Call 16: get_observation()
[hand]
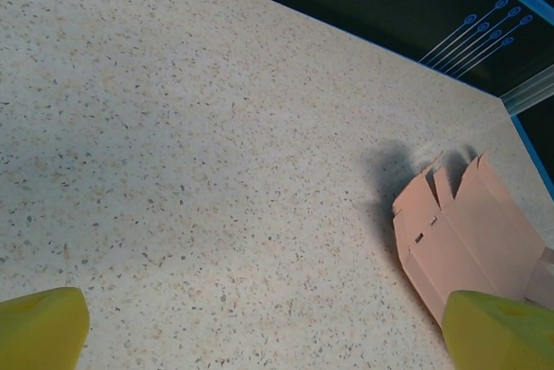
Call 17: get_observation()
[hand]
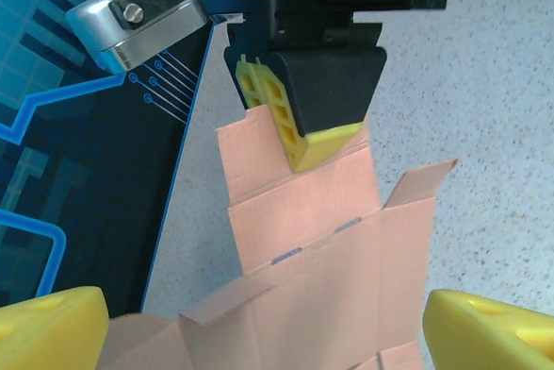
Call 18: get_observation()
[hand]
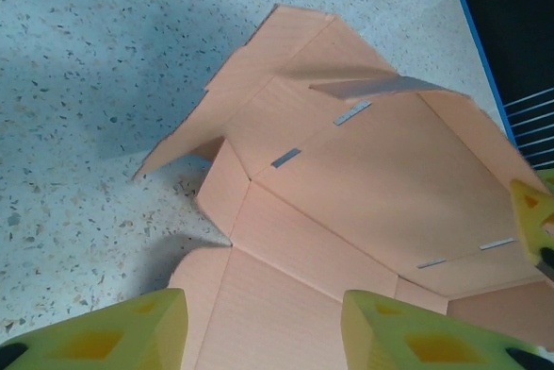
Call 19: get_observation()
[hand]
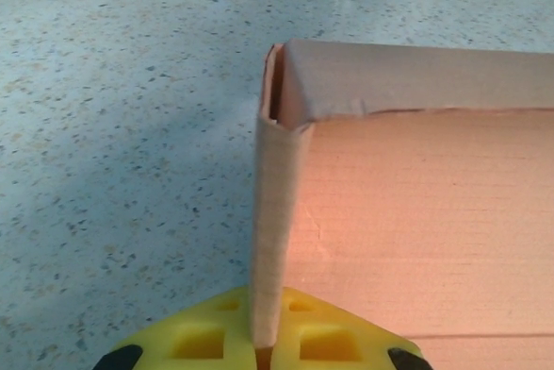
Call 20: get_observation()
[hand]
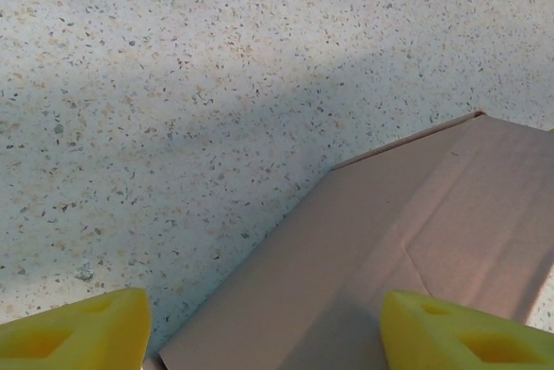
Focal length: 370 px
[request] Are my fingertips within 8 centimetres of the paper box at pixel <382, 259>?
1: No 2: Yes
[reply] 2
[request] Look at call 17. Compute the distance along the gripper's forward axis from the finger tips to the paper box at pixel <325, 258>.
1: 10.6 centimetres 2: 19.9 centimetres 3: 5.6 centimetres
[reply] 1
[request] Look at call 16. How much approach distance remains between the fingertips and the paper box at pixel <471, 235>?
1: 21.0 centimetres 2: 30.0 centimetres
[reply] 2
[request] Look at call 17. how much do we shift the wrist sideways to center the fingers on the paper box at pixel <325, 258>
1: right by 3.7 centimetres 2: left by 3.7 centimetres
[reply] 1
